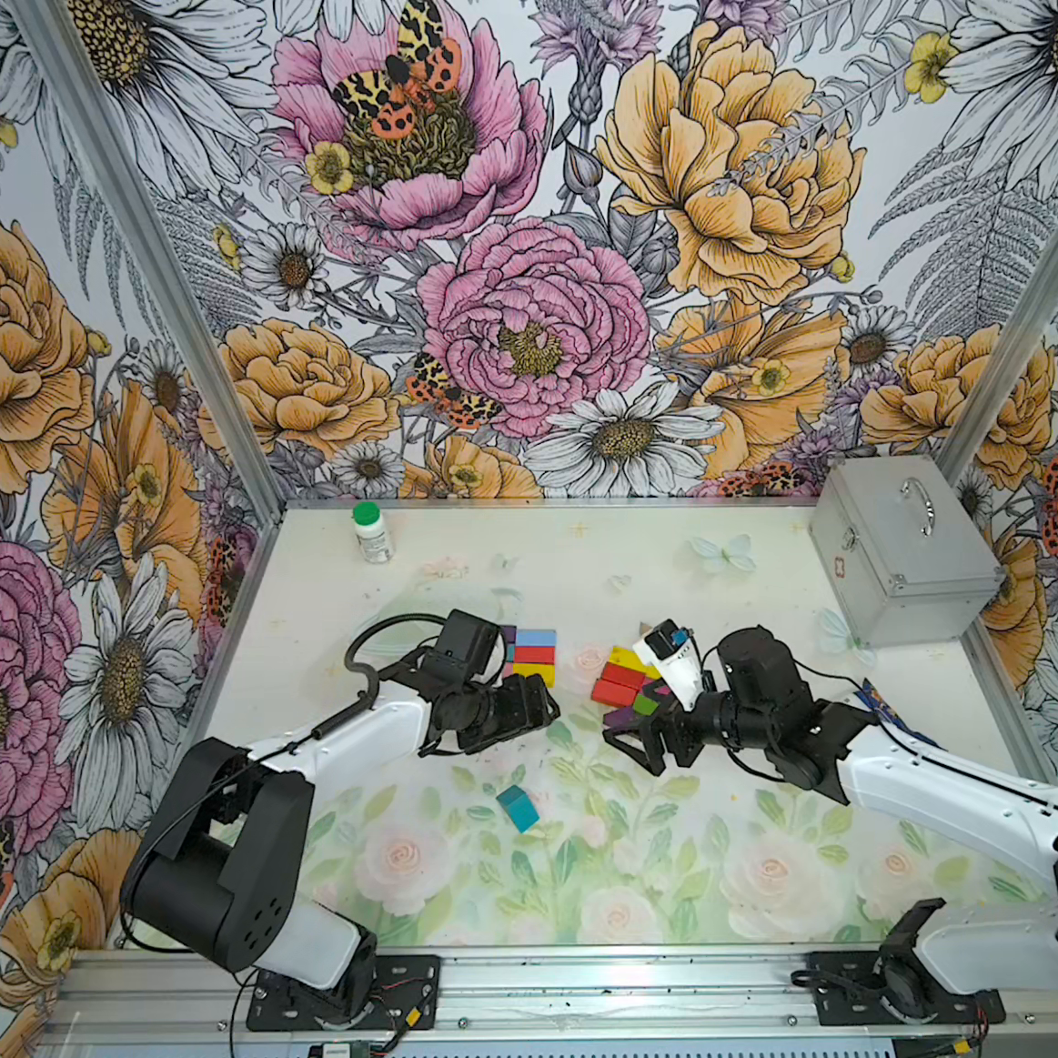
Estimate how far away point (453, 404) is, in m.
1.115
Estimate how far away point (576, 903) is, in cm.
81.9
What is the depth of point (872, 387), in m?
1.101
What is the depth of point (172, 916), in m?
0.445
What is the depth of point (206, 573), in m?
1.065
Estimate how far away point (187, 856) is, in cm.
45.7
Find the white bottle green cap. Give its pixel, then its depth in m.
(375, 543), 1.108 m
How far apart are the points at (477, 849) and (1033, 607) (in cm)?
85.8
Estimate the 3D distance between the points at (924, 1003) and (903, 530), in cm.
58.4
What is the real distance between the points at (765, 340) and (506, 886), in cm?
83.7
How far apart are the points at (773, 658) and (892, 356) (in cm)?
65.1
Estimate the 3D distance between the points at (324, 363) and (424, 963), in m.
0.834
